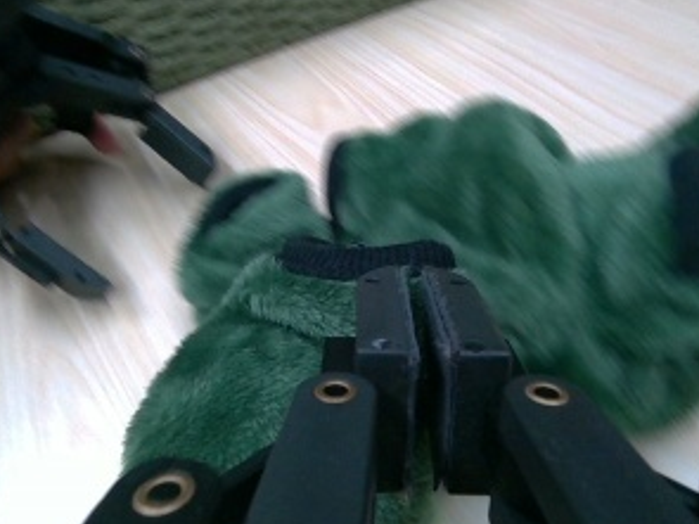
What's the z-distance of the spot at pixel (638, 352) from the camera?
14.9 centimeters.
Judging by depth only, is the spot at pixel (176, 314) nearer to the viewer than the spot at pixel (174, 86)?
Yes.
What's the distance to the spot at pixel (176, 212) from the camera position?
26.3 centimeters.
